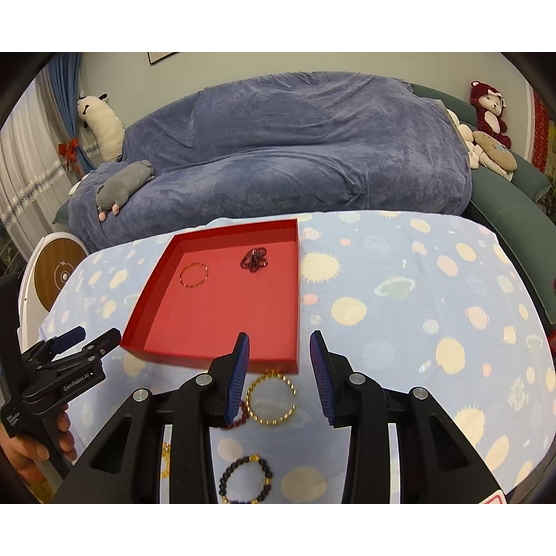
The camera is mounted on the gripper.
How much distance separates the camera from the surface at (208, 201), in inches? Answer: 32.0 inches.
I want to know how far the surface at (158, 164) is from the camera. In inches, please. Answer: The surface at (158, 164) sits about 44.4 inches away.
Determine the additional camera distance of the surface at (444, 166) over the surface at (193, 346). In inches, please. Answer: About 15.8 inches.
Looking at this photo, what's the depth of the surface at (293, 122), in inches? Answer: Approximately 35.5 inches.
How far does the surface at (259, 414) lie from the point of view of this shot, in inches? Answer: 8.1 inches.
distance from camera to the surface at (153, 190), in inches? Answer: About 35.7 inches.
